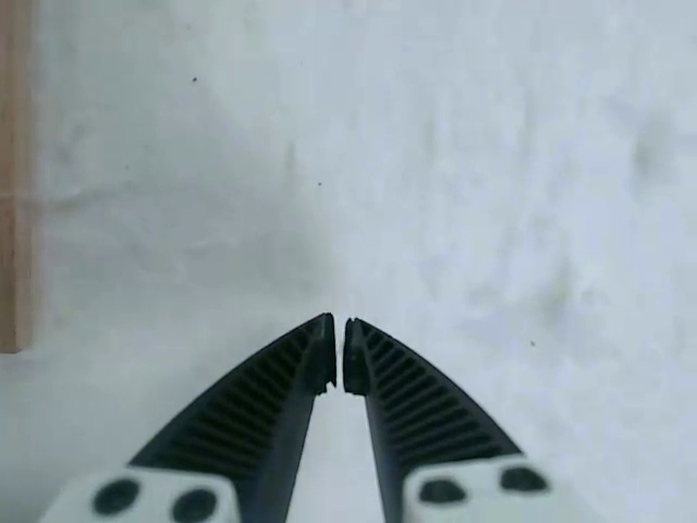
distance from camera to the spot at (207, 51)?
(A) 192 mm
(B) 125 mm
B

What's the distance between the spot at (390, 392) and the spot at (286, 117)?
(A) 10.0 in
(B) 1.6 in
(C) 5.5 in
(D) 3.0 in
D

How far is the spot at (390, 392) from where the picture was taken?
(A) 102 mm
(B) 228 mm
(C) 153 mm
A

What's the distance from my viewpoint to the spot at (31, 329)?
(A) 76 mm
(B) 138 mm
B

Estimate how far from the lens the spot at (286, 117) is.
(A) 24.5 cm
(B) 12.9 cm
B

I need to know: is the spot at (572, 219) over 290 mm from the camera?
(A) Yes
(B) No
B

